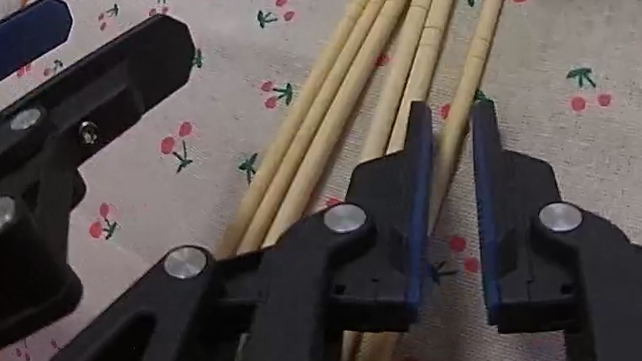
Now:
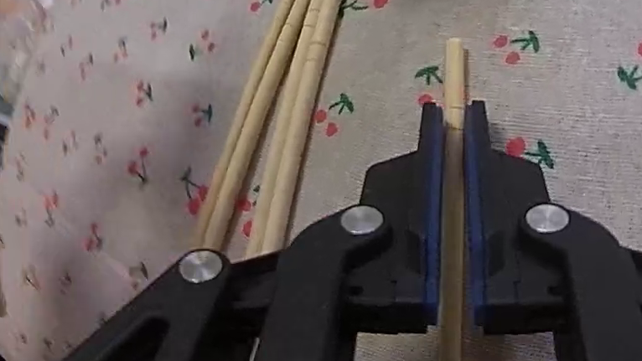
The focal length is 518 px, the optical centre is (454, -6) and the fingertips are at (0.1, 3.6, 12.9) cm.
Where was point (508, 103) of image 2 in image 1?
out of view
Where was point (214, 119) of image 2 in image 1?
[295, 100]
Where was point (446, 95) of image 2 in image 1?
[600, 100]
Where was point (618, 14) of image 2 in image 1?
out of view
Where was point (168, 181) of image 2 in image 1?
[221, 165]
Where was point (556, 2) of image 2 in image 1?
out of view
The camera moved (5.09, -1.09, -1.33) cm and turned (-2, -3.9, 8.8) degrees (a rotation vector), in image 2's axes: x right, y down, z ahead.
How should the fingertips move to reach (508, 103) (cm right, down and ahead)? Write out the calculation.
In image 1: out of view, so can't triangulate
Estimated depth ≈ 12.8 cm
Right of the camera = (x − centre x) × depth ÷ focal length = (508 − 454) × 12.8 ÷ 518 = 1.3 cm
Down from the camera = (y − centre y) × depth ÷ focal length = (103 − (-6)) × 12.8 ÷ 518 = 2.7 cm
From the fingertips = (right, down, depth) − fingertips = (1.3, 2.7, 12.8) − (0.1, 3.6, 12.9) = (1.2, -0.9, -0.1) cm
Would closing now pinch that exact spot? yes
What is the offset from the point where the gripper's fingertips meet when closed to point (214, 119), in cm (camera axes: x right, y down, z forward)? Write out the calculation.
In image 1: (295, 100)
Lens distortion: too large to triangulate
Estimated depth ≈ 16.2 cm
Right of the camera ≈ -8.3 cm
Down from the camera ≈ 4.3 cm
From the fingertips = (right, down, depth) − fingertips = (-8.3, 4.3, 16.2) − (0.1, 3.6, 12.9) = (-8.4, 0.7, 3.3) cm
Would closing now pinch that exact spot? no
